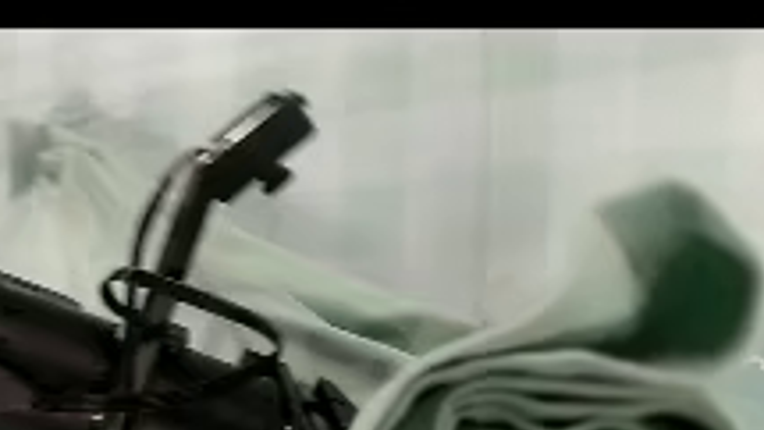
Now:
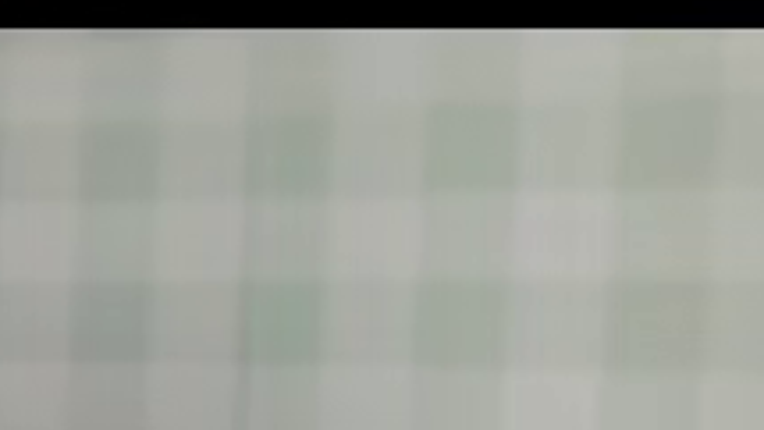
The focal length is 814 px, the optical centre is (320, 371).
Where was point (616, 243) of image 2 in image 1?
out of view
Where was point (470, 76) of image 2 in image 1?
out of view
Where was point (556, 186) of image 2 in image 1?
out of view
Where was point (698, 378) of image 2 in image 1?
out of view
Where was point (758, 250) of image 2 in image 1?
out of view
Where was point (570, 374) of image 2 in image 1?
out of view
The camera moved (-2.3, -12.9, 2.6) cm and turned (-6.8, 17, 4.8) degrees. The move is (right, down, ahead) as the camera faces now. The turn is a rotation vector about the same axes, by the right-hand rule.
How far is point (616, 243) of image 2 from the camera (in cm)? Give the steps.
Same point in image 1: out of view, so can't triangulate
Depth ≈ 34.9 cm
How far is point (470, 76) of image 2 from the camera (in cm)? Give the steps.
Same point in image 1: out of view, so can't triangulate
Depth ≈ 36.6 cm
